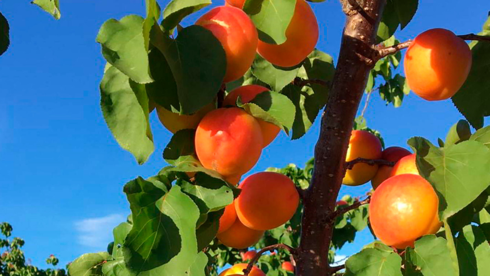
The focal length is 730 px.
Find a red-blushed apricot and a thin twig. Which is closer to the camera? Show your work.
Red-blushed apricot: pixel (232, 37), depth ≈ 46.9 cm
Thin twig: pixel (265, 250), depth ≈ 62.3 cm
Depths: 46.9 < 62.3
Closer: red-blushed apricot
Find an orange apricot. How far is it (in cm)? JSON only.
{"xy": [403, 210], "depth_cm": 49.0}
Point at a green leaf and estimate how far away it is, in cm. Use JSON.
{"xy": [126, 113], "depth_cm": 47.2}
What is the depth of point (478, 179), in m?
0.463
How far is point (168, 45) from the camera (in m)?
0.454
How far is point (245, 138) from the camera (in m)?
0.463
